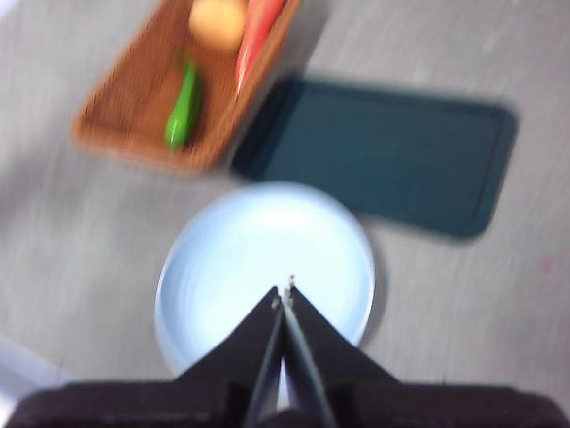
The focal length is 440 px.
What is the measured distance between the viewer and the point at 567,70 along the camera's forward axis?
446mm

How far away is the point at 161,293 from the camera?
418 millimetres

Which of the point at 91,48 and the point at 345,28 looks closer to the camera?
the point at 345,28

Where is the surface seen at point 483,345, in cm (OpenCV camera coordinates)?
(15.4, 10.3, 34.3)

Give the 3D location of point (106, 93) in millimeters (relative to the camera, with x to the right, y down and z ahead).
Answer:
(-211, -143, 519)

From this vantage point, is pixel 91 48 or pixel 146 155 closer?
pixel 146 155

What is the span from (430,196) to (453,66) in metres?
0.169

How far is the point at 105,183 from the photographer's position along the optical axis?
1.727ft

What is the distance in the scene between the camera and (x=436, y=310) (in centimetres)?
36.4

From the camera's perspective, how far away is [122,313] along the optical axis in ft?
1.425

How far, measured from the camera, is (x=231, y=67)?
0.559 m

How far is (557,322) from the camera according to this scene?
0.338 metres

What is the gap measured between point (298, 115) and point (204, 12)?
0.177 m

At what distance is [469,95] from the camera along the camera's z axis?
0.458 metres

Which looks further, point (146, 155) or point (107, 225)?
point (107, 225)

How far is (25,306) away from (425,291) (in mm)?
406

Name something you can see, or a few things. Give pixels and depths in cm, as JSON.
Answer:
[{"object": "plate", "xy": [257, 254], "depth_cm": 43.1}]

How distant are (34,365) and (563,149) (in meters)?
0.543
